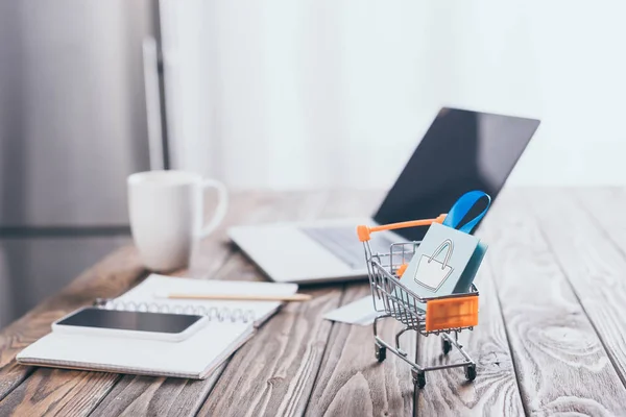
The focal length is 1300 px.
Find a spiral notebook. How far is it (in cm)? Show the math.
Location: (163, 351)
Endpoints: (19, 362), (296, 289)
Span in the image = sqrt((296 - 19)**2 + (362 - 289)**2) = 286 px
Real span ~ 24.4 cm
Distance = focal length * real span / span in the image = 1300 * 24.4 / 286 = 110.9 cm
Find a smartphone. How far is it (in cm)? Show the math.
Location: (129, 323)
Endpoints: (52, 323), (202, 325)
Span in the image = sqrt((202 - 52)**2 + (325 - 323)**2) = 150 px
Real span ~ 13.2 cm
Distance = focal length * real span / span in the image = 1300 * 13.2 / 150 = 114.4 cm
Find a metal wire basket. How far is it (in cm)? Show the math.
Location: (415, 307)
Endpoints: (369, 227), (467, 379)
Span in the image = sqrt((467 - 369)**2 + (379 - 227)**2) = 181 px
Real span ~ 14.5 cm
Distance = focal length * real span / span in the image = 1300 * 14.5 / 181 = 104.1 cm
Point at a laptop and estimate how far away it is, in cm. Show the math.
Location: (410, 197)
Endpoints: (266, 272), (537, 120)
Span in the image = sqrt((537 - 266)**2 + (272 - 120)**2) = 311 px
Real span ~ 32.7 cm
Distance = focal length * real span / span in the image = 1300 * 32.7 / 311 = 136.7 cm
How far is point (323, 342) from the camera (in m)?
1.132
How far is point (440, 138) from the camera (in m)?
1.394
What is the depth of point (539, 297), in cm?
126.2
